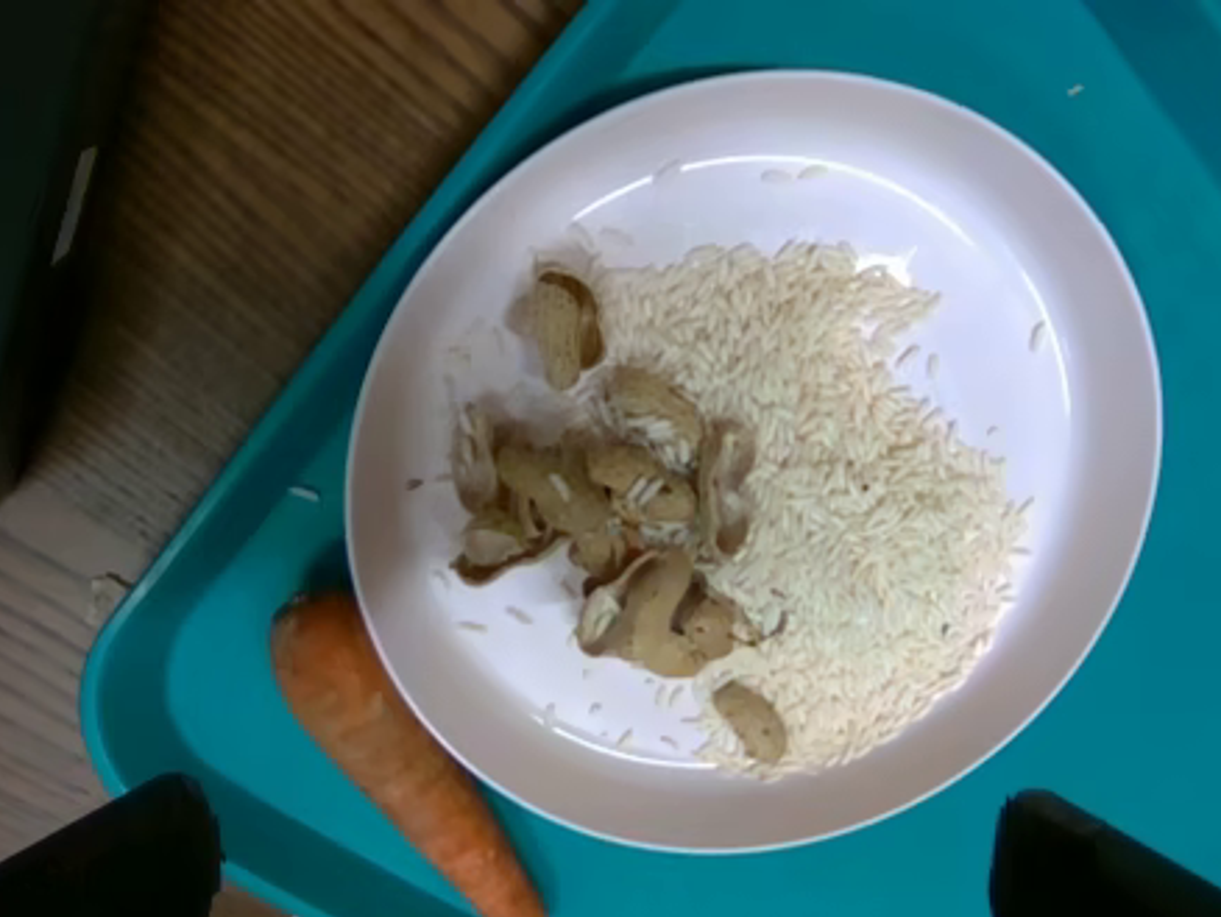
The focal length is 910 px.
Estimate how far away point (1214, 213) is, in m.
0.212
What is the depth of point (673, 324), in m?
0.199
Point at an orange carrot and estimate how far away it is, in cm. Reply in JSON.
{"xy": [341, 695], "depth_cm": 20.0}
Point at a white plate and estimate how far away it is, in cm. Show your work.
Position in the image: (676, 176)
Edge pixels: (379, 648), (1127, 274)
Size in the image = √((1127 - 379)² + (648 - 274)²) = 836 px
True size ≈ 18.2 cm
Distance from the camera = focal length × true size / size in the image = 910 × 18.2 / 836 = 19.8 cm
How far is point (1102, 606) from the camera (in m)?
0.221
